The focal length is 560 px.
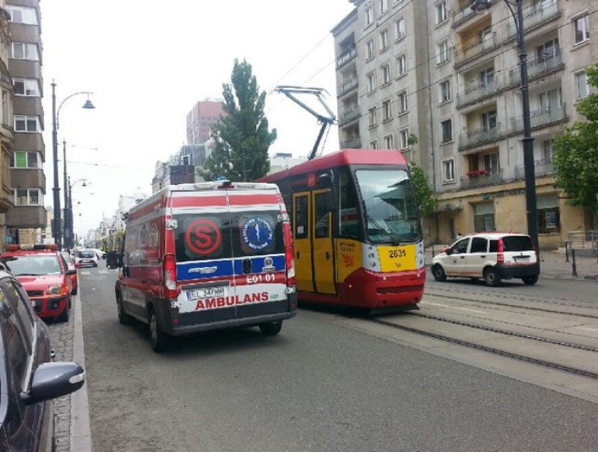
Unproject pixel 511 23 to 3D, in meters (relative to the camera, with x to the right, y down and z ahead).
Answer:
(12.92, -12.30, 34.19)

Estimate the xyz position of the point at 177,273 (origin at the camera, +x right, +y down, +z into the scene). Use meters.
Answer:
(-1.75, 0.68, 8.11)

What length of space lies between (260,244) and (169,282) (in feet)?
5.14

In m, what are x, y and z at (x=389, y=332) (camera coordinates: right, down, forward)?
(1.52, 1.80, 9.48)

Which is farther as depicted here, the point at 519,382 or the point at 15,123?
the point at 15,123

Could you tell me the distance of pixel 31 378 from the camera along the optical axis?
287cm

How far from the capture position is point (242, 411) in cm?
553

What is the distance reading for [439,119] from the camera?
41094mm

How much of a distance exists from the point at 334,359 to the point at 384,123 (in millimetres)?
40615

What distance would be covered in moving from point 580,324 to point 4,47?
30.7 metres

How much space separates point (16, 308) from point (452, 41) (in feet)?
133

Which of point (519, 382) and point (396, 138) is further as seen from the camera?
point (396, 138)

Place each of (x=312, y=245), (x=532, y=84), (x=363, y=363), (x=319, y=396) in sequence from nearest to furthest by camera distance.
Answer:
(x=319, y=396), (x=363, y=363), (x=312, y=245), (x=532, y=84)

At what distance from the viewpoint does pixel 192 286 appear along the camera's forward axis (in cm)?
818

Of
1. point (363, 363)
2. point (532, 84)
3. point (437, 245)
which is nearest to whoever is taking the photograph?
point (363, 363)

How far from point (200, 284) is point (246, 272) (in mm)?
744

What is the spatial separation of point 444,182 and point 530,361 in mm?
34988

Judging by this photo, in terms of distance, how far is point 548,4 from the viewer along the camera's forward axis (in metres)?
31.4

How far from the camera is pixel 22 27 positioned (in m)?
35.9

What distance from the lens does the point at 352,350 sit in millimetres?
8070

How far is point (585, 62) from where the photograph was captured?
29172mm

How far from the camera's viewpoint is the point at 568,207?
30047 mm

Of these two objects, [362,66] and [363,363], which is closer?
[363,363]
